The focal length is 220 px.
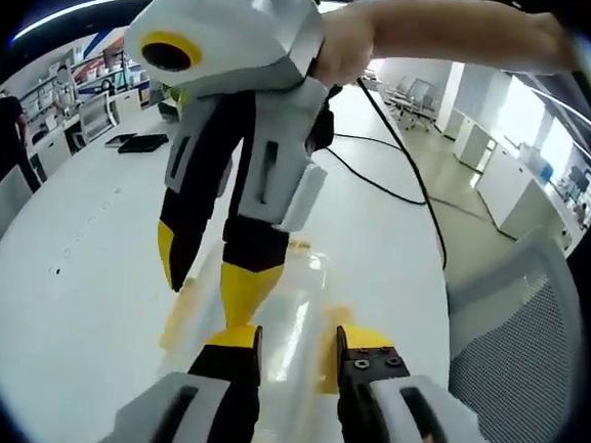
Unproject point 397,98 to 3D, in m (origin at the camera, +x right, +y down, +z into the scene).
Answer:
(1.997, -2.442, 3.424)

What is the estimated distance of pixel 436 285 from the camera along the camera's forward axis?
0.806ft

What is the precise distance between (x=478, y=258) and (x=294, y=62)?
7.023 feet

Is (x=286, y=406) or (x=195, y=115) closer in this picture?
(x=195, y=115)

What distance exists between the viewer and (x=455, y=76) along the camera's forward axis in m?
2.564

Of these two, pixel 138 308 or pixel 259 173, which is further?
pixel 138 308

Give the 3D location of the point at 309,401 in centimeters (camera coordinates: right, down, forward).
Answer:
(1.2, 16.4, 14.7)

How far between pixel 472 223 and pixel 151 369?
2571 mm

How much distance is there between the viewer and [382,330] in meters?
0.202

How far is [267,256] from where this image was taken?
0.311 ft

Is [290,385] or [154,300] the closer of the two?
[290,385]

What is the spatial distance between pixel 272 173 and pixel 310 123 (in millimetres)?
26

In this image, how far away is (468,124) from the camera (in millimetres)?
2411

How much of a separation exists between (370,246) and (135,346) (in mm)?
324

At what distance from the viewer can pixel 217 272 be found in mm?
239

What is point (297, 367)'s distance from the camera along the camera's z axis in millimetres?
172

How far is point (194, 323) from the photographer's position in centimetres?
19.1

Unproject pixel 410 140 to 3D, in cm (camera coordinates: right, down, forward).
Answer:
(189.4, -135.9, 306.0)

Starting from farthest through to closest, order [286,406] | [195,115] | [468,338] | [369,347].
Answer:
[468,338] → [286,406] → [195,115] → [369,347]

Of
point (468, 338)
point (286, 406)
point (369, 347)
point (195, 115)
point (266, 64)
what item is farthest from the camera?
point (468, 338)

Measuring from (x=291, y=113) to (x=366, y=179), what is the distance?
361 millimetres

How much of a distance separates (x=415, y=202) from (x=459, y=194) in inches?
96.71

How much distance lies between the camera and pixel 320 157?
0.461m
